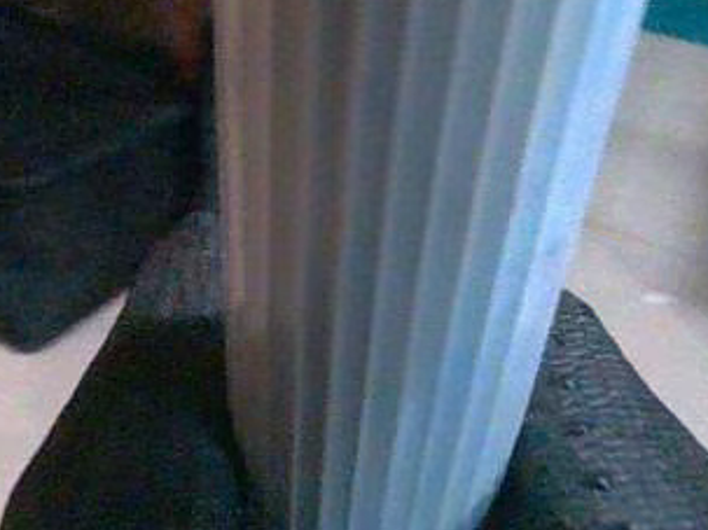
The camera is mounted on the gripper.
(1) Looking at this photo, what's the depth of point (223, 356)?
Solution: approximately 7.1 cm
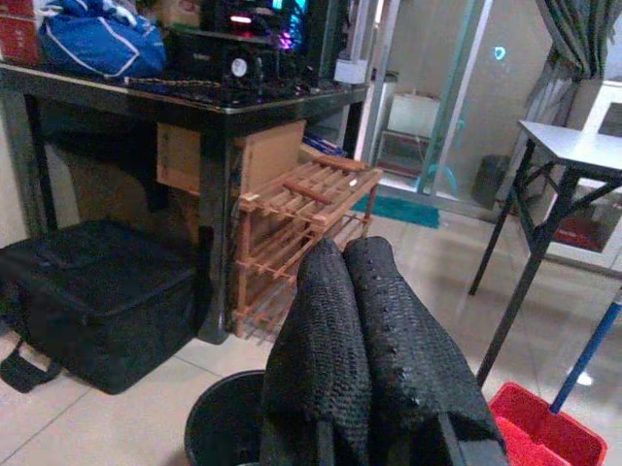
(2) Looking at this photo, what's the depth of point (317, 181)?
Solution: approximately 117.3 cm
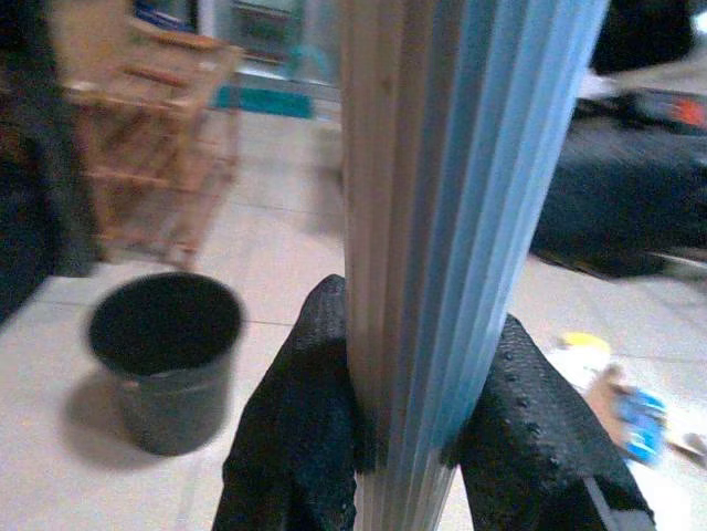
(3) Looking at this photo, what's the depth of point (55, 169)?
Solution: approximately 90.4 cm
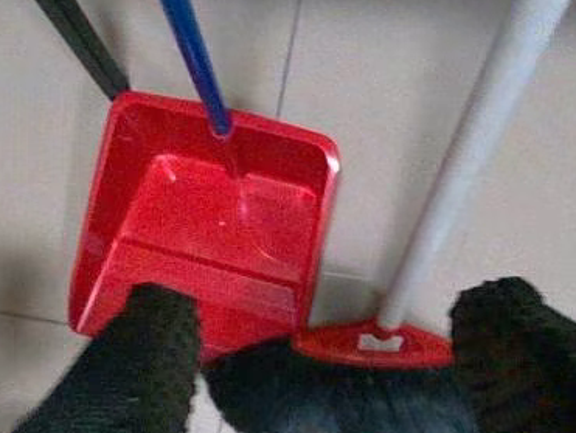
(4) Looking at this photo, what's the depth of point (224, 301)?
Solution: approximately 63.2 cm
